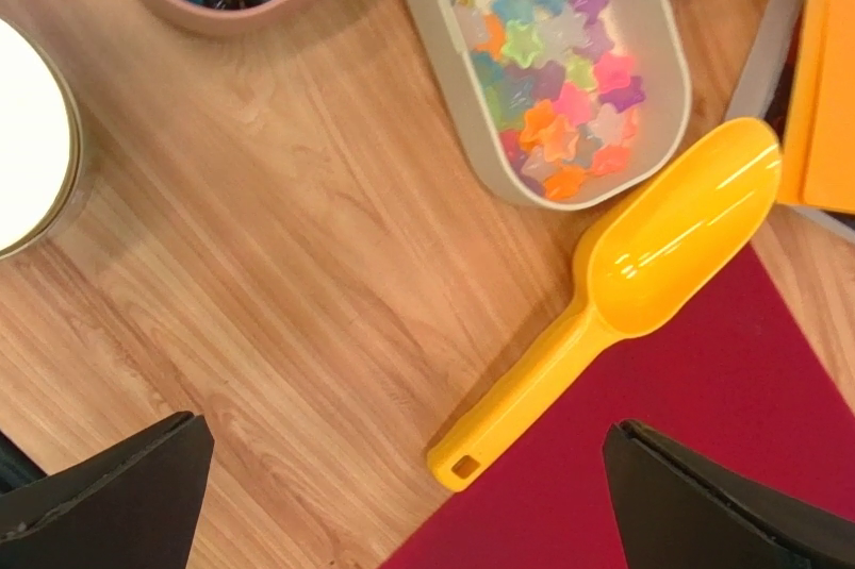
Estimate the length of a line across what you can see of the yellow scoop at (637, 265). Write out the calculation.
Real span ≈ 20.9 cm
Edges: (449, 429), (777, 145)
Apparent span = √((777 - 449)² + (429 - 145)²) = 434 px
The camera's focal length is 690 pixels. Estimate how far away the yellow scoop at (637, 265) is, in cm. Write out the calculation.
Distance from the camera = focal length × real span / apparent span = 690 × 20.9 / 434 = 33.2 cm
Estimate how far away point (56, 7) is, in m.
0.27
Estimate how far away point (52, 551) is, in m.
0.09
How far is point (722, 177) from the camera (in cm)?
32.3
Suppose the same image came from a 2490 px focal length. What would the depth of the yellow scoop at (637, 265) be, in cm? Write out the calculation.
Distance from the camera = focal length × real span / apparent span = 2490 × 20.9 / 434 = 119.9 cm
